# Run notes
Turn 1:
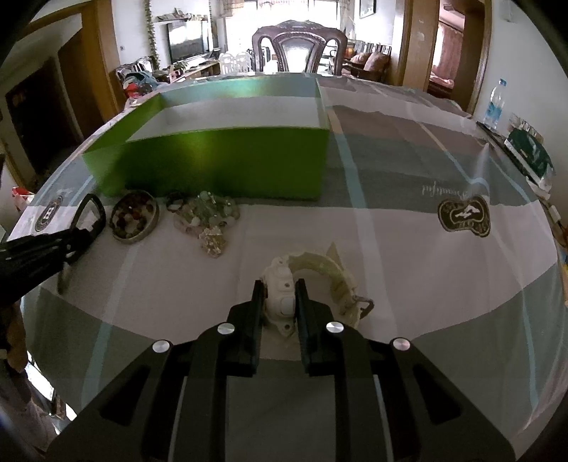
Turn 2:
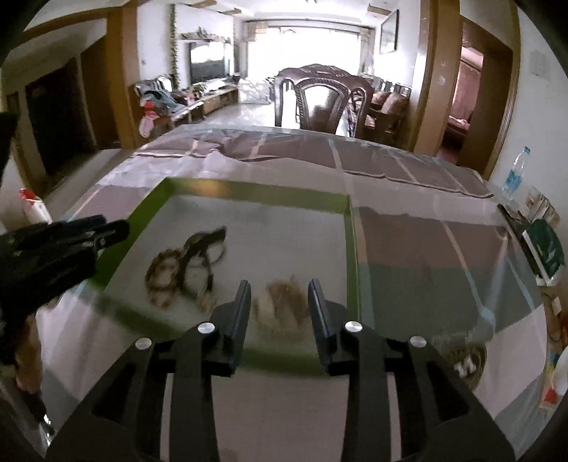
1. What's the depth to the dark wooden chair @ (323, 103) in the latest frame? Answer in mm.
849 mm.
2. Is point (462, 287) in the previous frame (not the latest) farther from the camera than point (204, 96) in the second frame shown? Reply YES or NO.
NO.
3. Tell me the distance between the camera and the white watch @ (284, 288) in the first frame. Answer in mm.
103 mm.
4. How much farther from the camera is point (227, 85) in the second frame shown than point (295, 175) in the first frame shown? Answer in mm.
3861 mm.
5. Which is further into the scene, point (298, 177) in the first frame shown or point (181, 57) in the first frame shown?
Point (181, 57) in the first frame shown.
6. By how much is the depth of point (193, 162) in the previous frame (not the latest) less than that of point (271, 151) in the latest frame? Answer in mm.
352 mm.
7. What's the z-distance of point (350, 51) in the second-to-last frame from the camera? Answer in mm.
2895 mm.
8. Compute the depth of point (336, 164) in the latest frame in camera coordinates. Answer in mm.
493 mm.
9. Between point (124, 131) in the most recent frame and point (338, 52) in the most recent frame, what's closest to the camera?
Point (124, 131) in the most recent frame.
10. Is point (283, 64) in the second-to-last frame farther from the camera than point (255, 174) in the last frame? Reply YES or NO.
YES.
